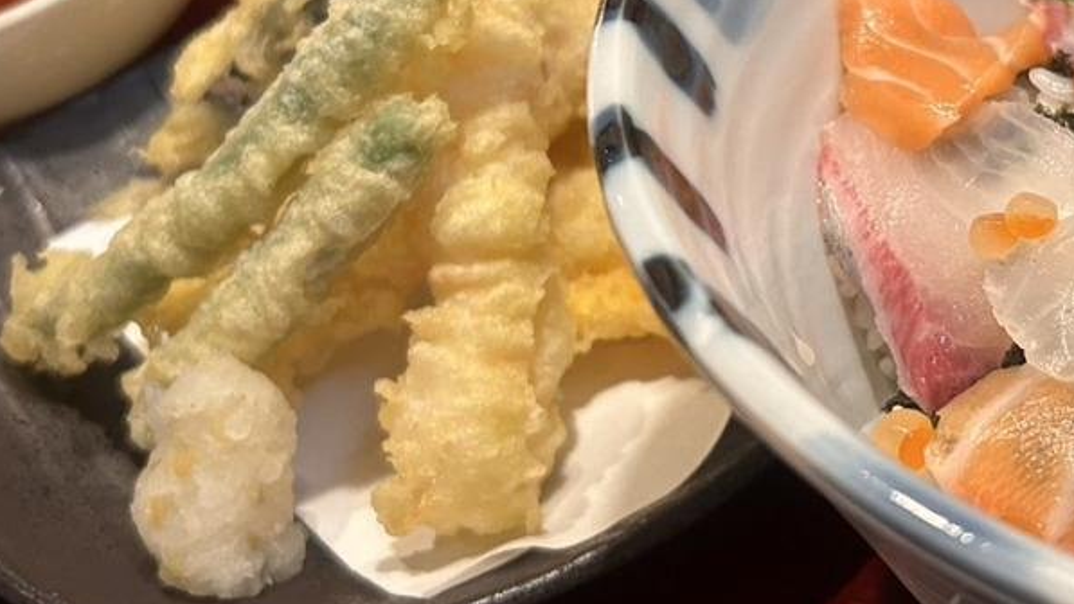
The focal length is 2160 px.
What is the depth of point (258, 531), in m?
0.31
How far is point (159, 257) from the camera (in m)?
0.33
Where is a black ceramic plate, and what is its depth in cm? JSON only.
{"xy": [74, 439], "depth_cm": 34.0}
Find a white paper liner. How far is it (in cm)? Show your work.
Position in the image: (578, 497)
Endpoints: (126, 344), (702, 459)
Span in the image = √((702 - 126)² + (459 - 344)²) = 587 px
Real span ≈ 9.1 cm
Distance = focal length × real span / span in the image = 2160 × 9.1 / 587 = 33.5 cm
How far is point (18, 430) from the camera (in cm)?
33.7
